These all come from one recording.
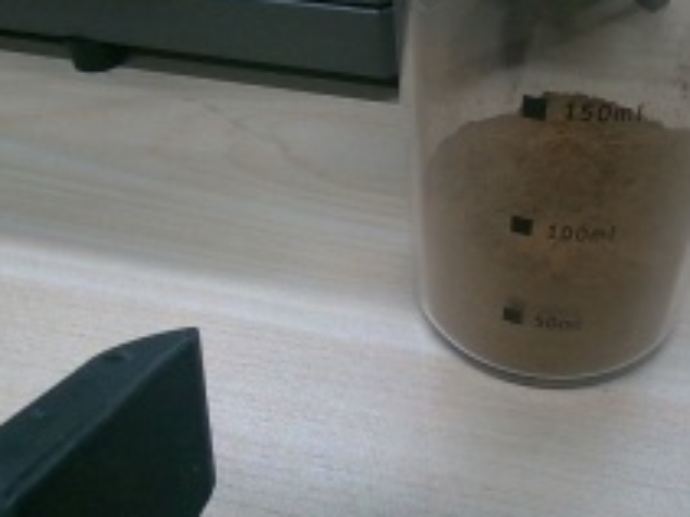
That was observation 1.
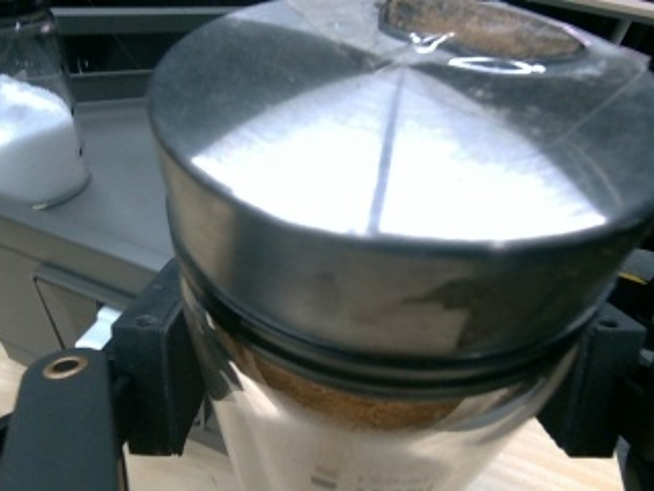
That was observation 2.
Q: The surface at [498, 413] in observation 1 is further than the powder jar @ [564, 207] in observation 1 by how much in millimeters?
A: about 24 mm
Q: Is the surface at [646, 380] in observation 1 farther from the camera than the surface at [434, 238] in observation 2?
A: yes
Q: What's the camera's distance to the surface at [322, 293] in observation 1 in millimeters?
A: about 178 mm
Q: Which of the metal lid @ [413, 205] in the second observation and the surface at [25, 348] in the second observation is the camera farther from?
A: the surface at [25, 348] in the second observation
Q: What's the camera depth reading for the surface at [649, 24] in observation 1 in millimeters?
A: about 101 mm
